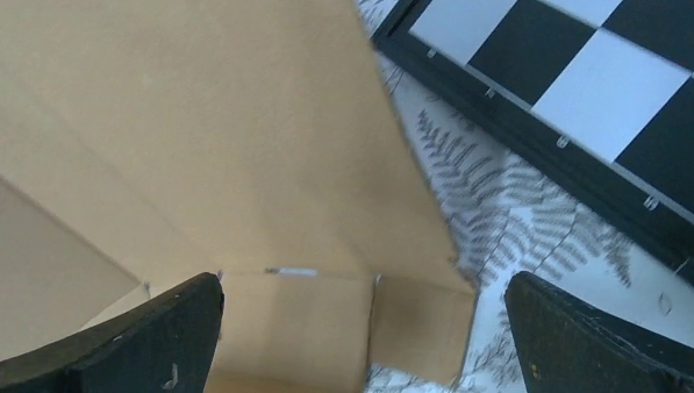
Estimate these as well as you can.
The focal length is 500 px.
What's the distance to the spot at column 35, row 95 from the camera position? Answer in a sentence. It's about 0.181 meters away.
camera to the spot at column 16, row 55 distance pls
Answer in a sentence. The camera is 0.167 meters from the spot at column 16, row 55.
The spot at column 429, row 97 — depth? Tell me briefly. Looks like 0.234 meters.
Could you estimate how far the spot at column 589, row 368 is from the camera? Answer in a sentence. The camera is 0.091 meters from the spot at column 589, row 368.
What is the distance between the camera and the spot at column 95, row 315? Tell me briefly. Maybe 0.274 meters.
